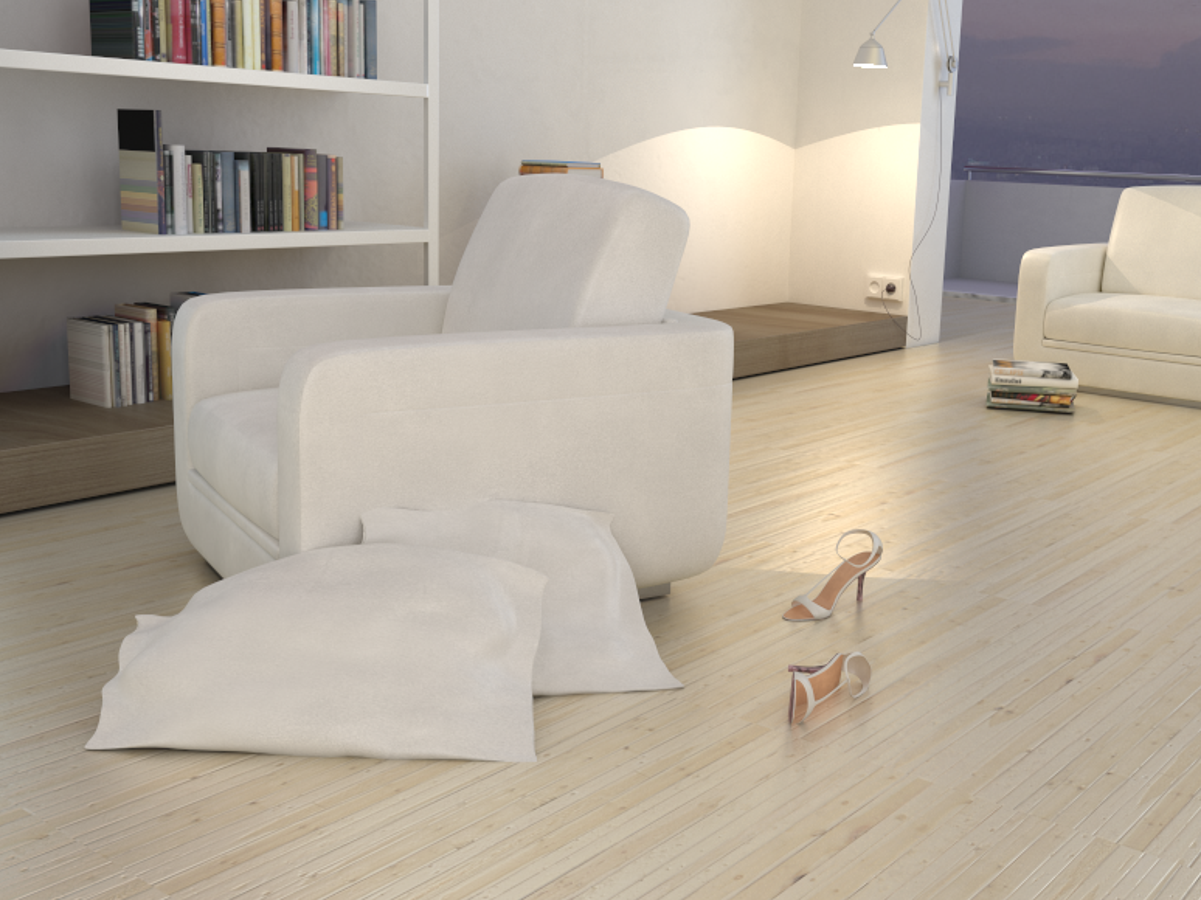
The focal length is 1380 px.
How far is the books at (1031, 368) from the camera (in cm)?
528.4
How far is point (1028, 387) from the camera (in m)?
5.282
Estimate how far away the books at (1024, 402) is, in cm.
530.7
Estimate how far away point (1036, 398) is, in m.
5.280
